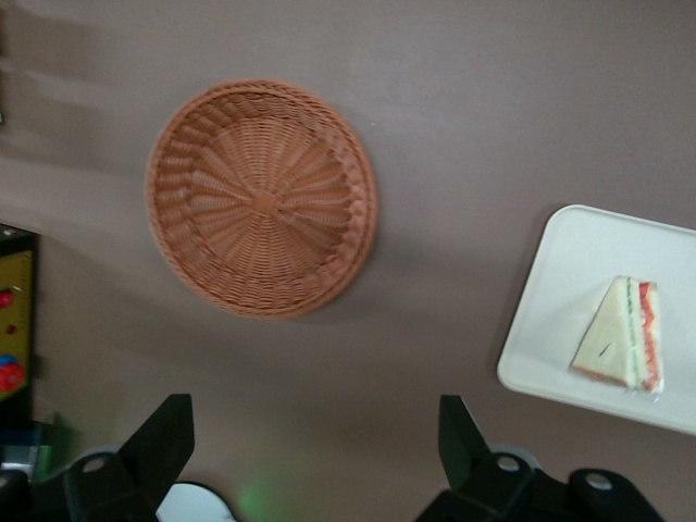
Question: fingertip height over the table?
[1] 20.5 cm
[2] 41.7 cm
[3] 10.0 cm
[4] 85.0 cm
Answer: 2

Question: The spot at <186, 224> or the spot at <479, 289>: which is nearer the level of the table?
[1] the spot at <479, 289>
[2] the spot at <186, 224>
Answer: 1

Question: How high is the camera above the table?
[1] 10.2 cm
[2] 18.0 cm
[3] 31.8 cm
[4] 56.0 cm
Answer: 4

